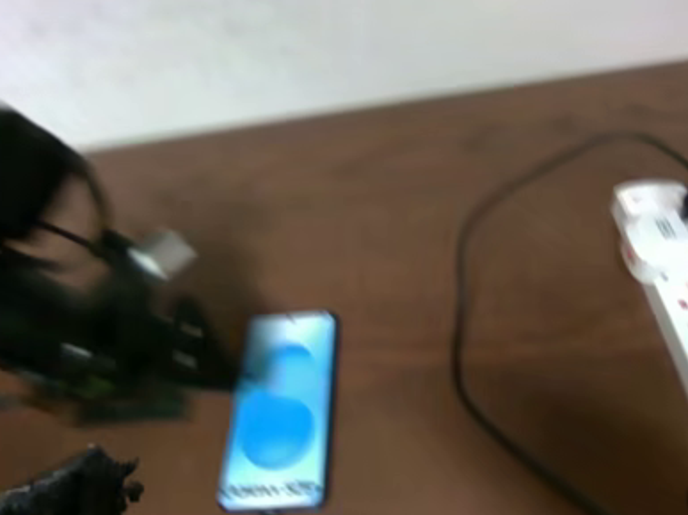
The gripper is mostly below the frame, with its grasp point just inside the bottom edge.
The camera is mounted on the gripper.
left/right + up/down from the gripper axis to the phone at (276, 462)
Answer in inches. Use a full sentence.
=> Aligning the claw with the phone at (276, 462) in the gripper's frame takes 3.4 in left and 8.2 in down.
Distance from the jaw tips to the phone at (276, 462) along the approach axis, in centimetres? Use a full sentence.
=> In the gripper's forward direction, the gap from the tips to the phone at (276, 462) measures 24.7 cm.
